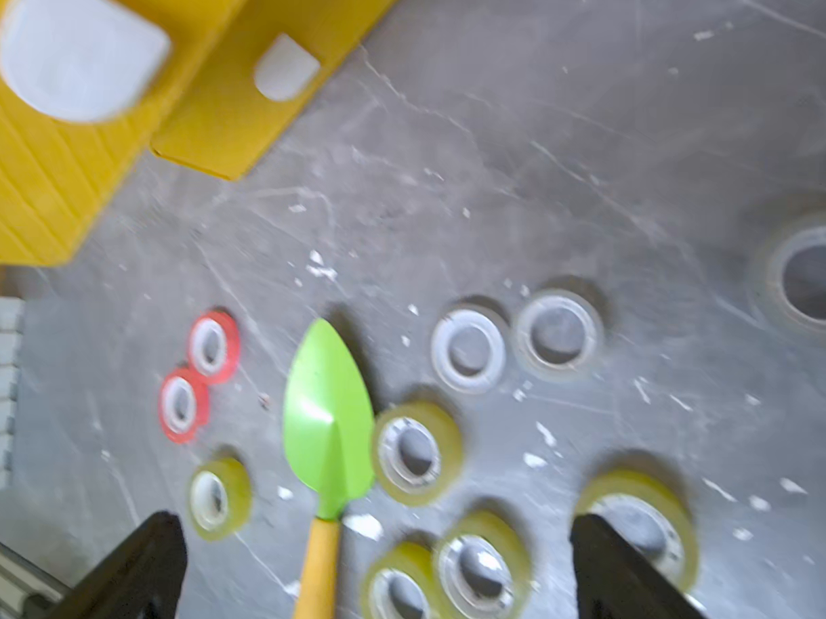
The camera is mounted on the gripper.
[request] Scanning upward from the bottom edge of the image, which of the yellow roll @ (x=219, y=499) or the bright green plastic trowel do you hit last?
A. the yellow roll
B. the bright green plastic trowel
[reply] B.
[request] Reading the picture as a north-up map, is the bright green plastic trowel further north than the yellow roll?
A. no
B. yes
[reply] B.
